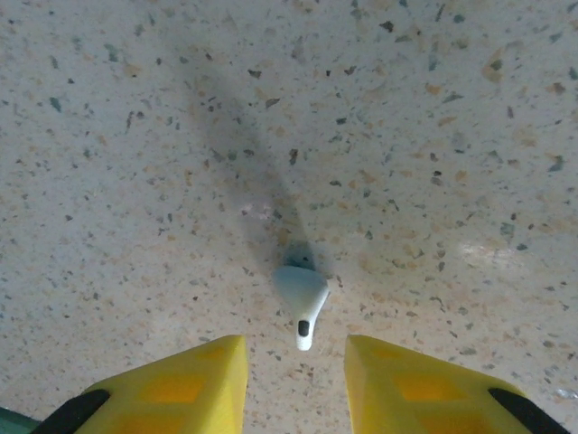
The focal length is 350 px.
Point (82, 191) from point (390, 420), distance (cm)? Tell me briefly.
Straight-line distance, point (82, 191) to point (390, 420): 11.2 centimetres.
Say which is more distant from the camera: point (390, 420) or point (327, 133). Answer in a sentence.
From the camera's viewpoint, the farther of point (390, 420) and point (327, 133) is point (327, 133).
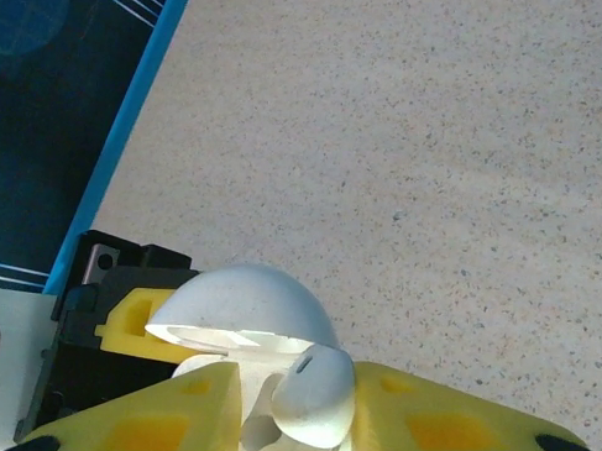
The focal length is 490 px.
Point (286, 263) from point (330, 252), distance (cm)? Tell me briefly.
Straight-line distance, point (286, 263) to point (330, 252): 4.9 centimetres.
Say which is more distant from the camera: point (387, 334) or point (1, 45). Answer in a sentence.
From the camera's viewpoint, the farther of point (387, 334) and point (1, 45) is point (1, 45).
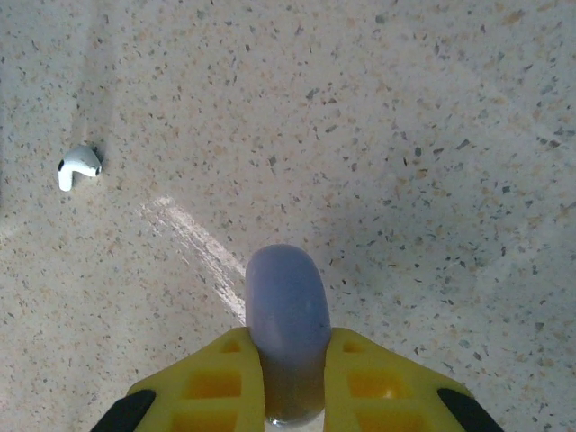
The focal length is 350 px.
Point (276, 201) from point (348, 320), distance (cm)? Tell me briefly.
Straight-line distance, point (276, 201) to point (348, 320): 6.0 centimetres.
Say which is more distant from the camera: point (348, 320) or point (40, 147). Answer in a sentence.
From the camera's viewpoint, the farther of point (348, 320) and point (40, 147) is point (40, 147).
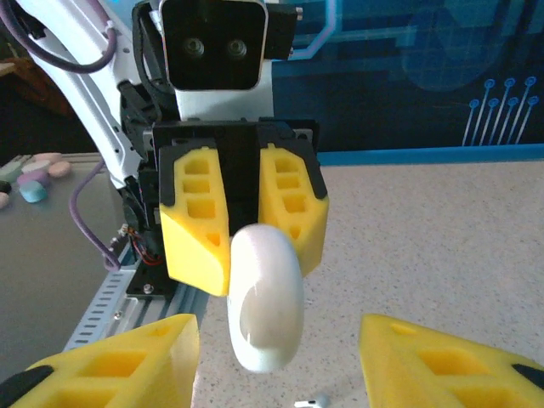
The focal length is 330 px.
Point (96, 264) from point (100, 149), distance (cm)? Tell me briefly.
Straight-line distance, point (96, 264) to point (100, 149): 20.9 centimetres.
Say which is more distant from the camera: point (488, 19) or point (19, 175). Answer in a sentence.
From the camera's viewpoint, the farther of point (488, 19) and point (19, 175) is point (19, 175).
